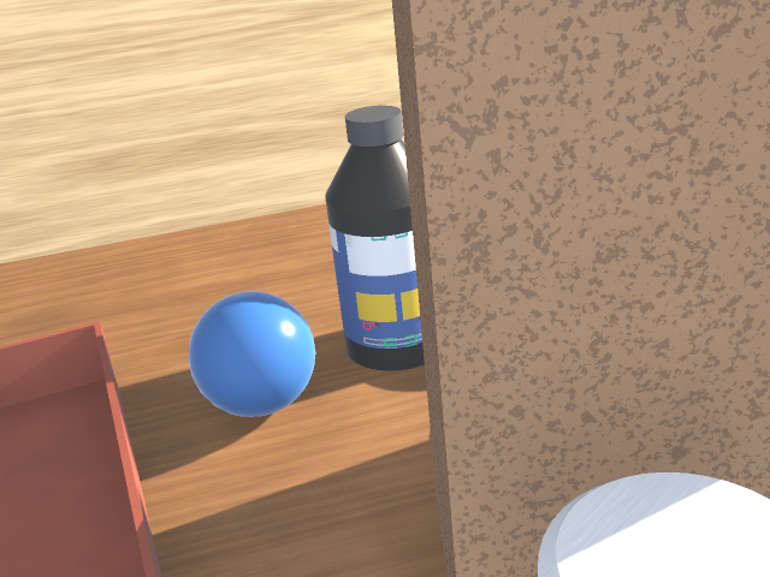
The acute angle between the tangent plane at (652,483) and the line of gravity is 90 degrees.
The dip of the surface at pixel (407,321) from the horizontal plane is 90 degrees.
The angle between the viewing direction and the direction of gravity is 63 degrees.
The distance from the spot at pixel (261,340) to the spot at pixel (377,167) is 0.108 m.
